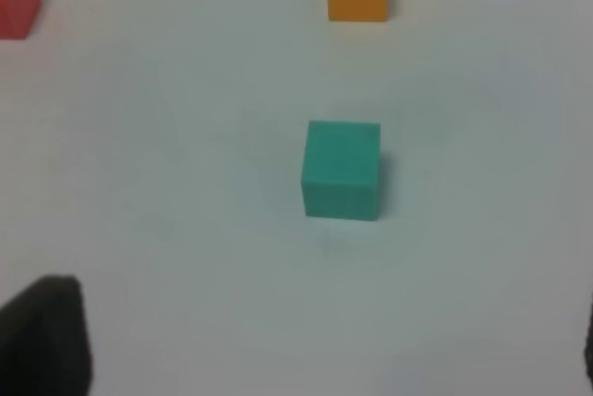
how far forward along the gripper's axis is the teal cube at (341, 171) relative to the finger tips
[a] 64.7 cm
[b] 23.4 cm
[c] 38.9 cm
[d] 14.1 cm
b
how far left or right do the fingers have to go to be in line with the teal cube at (341, 171)
right by 1.6 cm
